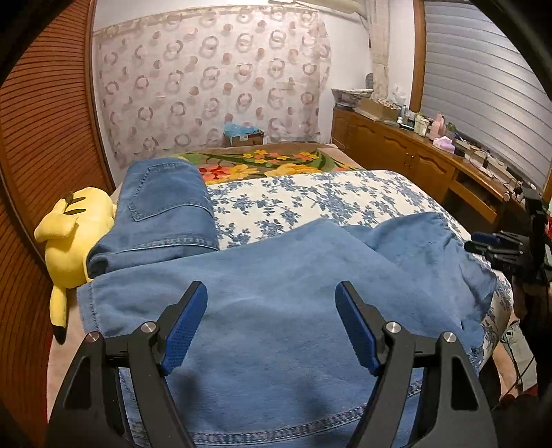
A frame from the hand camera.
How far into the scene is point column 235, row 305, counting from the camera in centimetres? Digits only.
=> 17.3
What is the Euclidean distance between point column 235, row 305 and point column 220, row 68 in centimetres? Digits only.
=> 202.1
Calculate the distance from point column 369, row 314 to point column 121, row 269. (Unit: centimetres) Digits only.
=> 20.2
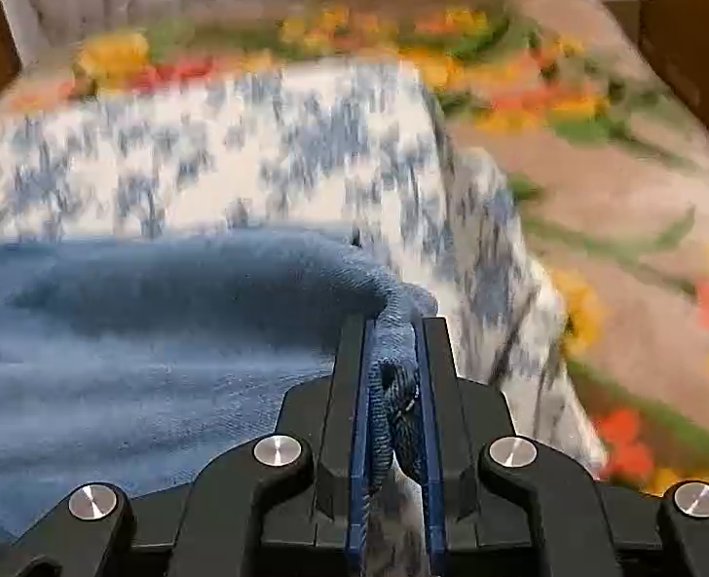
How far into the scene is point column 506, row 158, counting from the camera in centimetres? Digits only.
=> 85.1
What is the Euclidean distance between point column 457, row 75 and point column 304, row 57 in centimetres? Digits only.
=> 34.1
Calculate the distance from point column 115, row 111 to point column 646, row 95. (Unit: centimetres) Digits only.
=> 87.1
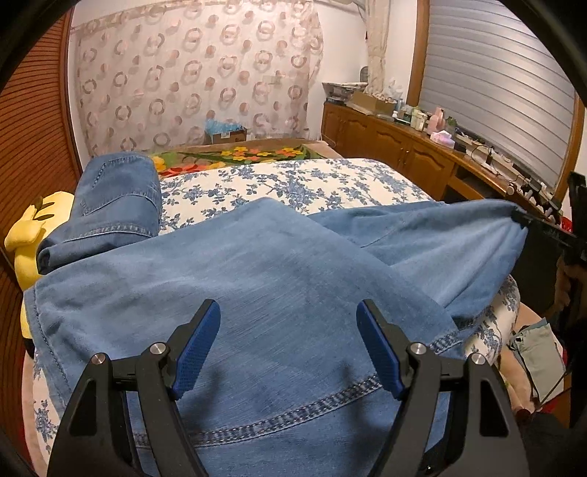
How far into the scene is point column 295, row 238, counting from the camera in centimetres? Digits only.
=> 19.2
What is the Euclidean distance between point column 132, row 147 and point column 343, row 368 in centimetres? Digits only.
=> 216.5
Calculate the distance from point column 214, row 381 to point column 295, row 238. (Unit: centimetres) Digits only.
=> 12.8
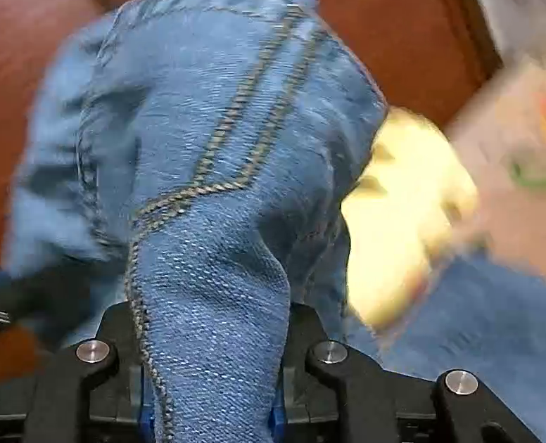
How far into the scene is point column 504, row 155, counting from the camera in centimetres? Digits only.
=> 74.2
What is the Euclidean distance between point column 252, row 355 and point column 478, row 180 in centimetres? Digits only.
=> 74.8
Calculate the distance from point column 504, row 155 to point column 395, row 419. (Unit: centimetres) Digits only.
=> 79.8
